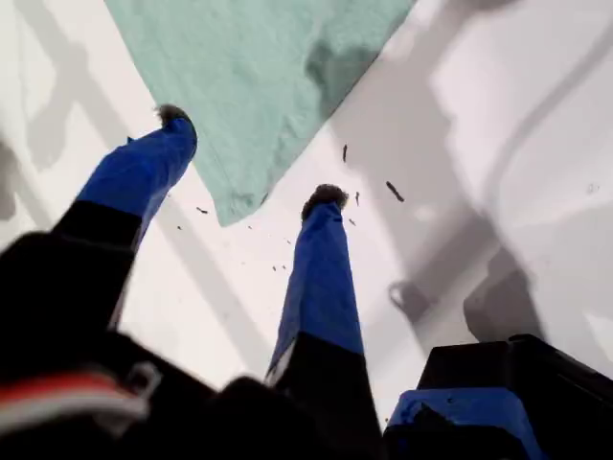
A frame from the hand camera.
Question: Farther one, the spot at pixel (272, 181) or the spot at pixel (420, 15)?
Answer: The spot at pixel (272, 181).

Question: Answer this for the image: the spot at pixel (215, 373) closer to the camera than the spot at pixel (477, 217)? Return a boolean.
Answer: False

Question: camera to the spot at pixel (514, 214) distance pls
Answer in metres.
Answer: Approx. 0.246 metres.

Question: Does the spot at pixel (367, 102) or the spot at pixel (558, 203) sit farther from the camera?
Answer: The spot at pixel (367, 102).

